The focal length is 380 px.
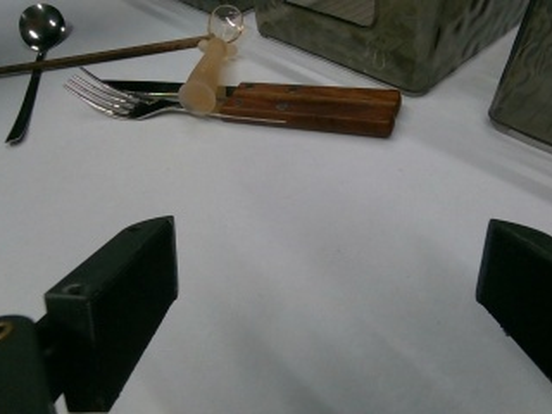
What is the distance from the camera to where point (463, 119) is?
199mm

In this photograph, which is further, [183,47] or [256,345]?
[183,47]

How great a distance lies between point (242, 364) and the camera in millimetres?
131

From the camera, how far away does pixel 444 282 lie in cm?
14.0

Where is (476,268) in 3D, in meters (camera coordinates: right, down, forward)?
(0.078, 0.024, 0.142)

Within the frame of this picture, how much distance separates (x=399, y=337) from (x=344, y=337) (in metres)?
0.019

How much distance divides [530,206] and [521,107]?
0.052 m

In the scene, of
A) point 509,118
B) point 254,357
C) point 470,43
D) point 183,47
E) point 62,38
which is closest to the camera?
point 254,357

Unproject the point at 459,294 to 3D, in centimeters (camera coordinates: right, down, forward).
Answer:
(6.8, 3.2, 13.6)

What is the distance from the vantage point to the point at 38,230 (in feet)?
0.614

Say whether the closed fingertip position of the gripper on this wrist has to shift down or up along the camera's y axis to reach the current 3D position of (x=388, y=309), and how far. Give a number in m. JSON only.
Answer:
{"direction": "down", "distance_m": 0.031}

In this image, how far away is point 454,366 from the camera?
120mm

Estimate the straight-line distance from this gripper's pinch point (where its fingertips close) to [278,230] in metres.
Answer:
0.056

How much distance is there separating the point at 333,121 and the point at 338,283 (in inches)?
3.70

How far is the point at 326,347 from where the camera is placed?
130mm

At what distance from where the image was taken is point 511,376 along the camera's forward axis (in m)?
0.116

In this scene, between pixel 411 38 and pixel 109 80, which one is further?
pixel 109 80

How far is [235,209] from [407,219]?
0.257 ft

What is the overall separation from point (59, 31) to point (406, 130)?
30.8cm

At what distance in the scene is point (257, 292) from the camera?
0.148 meters

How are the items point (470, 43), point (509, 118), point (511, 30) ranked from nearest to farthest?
point (509, 118), point (470, 43), point (511, 30)

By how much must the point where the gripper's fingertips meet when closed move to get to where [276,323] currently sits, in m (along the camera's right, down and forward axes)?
(-0.013, 0.037, 0.027)

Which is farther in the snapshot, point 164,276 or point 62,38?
point 62,38

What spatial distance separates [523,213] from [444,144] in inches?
2.04

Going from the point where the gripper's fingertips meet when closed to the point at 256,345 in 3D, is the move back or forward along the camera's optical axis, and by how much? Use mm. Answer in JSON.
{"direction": "forward", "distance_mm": 22}

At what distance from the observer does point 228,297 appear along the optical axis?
0.487 feet

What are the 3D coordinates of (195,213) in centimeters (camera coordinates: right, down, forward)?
(-3.8, 0.3, 18.1)
